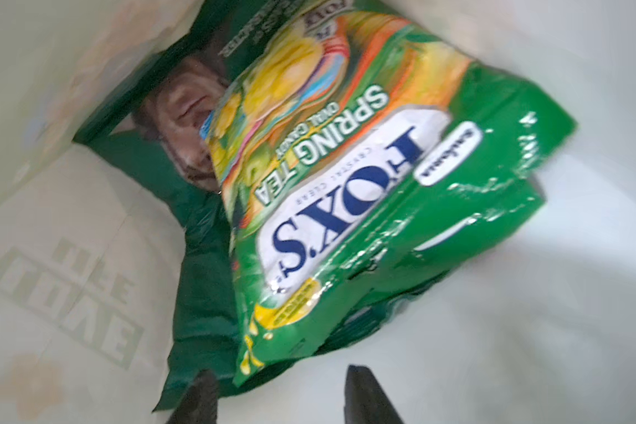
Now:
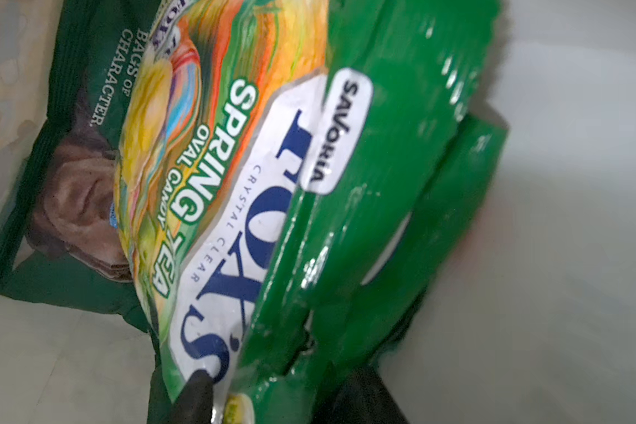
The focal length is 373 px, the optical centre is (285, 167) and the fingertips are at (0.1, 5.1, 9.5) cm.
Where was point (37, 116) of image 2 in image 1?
[178, 27]
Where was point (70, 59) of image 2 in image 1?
out of view
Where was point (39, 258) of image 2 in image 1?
[135, 135]
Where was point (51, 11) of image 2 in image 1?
out of view
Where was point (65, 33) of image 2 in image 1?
out of view
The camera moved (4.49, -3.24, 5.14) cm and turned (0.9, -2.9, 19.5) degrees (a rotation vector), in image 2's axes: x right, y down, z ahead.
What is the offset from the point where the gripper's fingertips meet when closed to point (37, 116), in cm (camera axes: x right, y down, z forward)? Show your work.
In image 1: (178, 27)
Lens distortion: small
With the camera's turn undone = (178, 27) rotated by (-0.9, 2.9, -19.5) degrees = (160, 75)
Parallax in x = 160 - 37 = 123 px
Pixels from centre = 160 - 285 = -125 px
Depth = (focal length × move right - pixels from centre × move ahead) / parallax = (373 × 4.49 - (-125) × 5.14) / 123 = (1674.77 - (-642.5)) / 123 = 2317.27 / 123 = 18.8 cm
Right of the camera ≈ -12.5 cm
Down from the camera ≈ -2.4 cm
Offset = (right, down, depth) - fingertips = (-12.5, -2.4, 18.8) - (0.1, 5.1, 9.5) = (-12.6, -7.5, 9.3) cm
If I closed now, would that point be between the fingertips? no
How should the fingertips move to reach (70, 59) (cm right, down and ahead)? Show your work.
In image 1: out of view, so can't triangulate
Depth by eye ≈ 17.6 cm
Right of the camera ≈ -10.1 cm
Down from the camera ≈ -4.8 cm
Offset = (right, down, depth) - fingertips = (-10.1, -4.8, 17.6) - (0.1, 5.1, 9.5) = (-10.2, -9.9, 8.1) cm
If I closed now, would that point be between the fingertips? no
